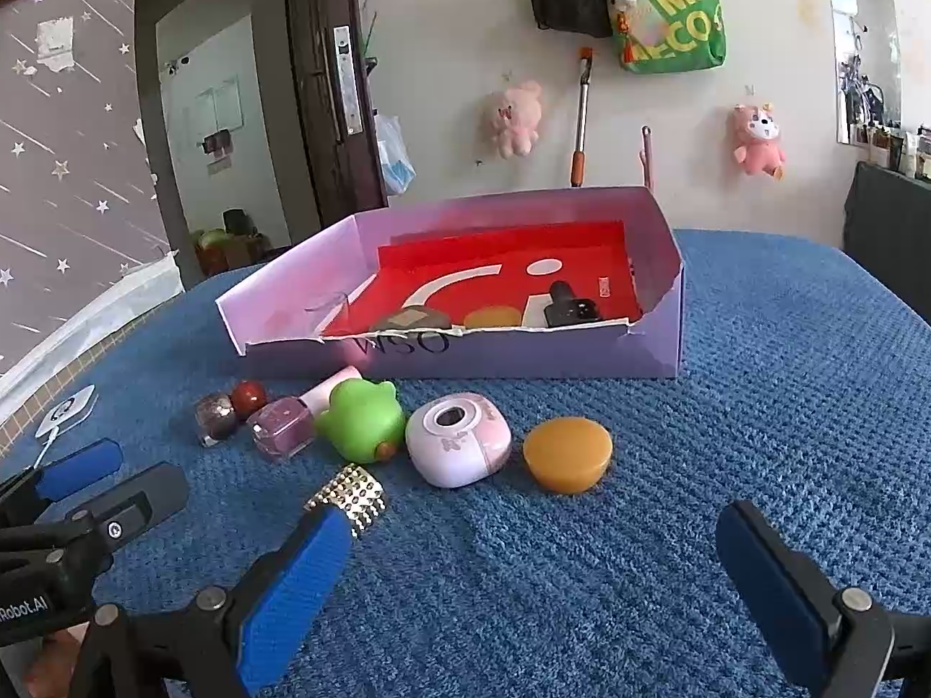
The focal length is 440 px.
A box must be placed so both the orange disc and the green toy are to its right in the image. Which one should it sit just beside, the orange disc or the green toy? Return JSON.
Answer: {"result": "the green toy"}
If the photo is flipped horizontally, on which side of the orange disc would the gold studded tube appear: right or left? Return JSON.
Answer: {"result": "right"}
